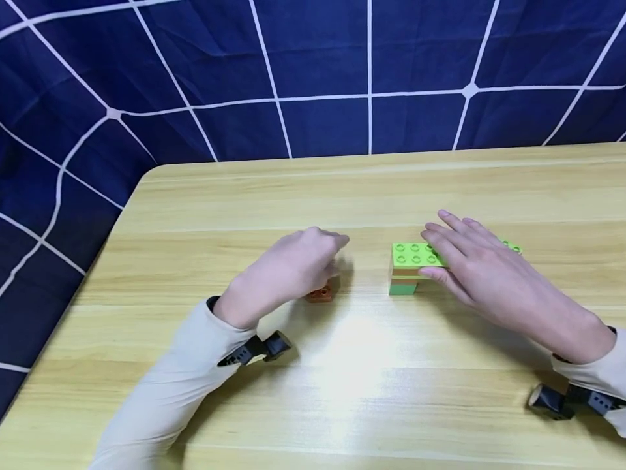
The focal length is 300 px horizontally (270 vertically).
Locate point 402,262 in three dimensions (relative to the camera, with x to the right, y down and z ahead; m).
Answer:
(0.097, 0.032, 0.322)

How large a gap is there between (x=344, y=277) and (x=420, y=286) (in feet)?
0.34

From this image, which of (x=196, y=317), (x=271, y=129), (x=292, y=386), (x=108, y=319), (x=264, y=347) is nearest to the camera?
(x=196, y=317)

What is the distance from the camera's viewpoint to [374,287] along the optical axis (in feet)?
1.36

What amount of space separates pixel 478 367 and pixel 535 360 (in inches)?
2.50

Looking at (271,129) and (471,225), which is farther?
(271,129)

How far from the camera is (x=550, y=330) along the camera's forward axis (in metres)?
0.24

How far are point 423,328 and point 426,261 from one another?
0.355 ft

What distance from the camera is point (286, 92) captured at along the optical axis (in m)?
0.51

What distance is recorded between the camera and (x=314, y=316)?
0.40 meters

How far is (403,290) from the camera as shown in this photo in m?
0.38

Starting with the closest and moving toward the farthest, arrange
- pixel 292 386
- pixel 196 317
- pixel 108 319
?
pixel 196 317, pixel 292 386, pixel 108 319

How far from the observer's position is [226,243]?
485 mm

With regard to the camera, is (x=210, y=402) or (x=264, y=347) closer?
(x=264, y=347)

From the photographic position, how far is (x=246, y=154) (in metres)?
0.61

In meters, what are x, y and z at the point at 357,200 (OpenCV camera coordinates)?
(0.072, -0.063, 0.488)

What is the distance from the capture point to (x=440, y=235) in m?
0.32

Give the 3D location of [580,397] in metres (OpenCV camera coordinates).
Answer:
(0.229, 0.154, 0.246)

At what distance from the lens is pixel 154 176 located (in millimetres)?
627

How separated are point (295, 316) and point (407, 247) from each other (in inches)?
7.18

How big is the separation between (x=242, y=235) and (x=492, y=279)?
35.6cm

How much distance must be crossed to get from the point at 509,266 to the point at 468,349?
5.64 inches
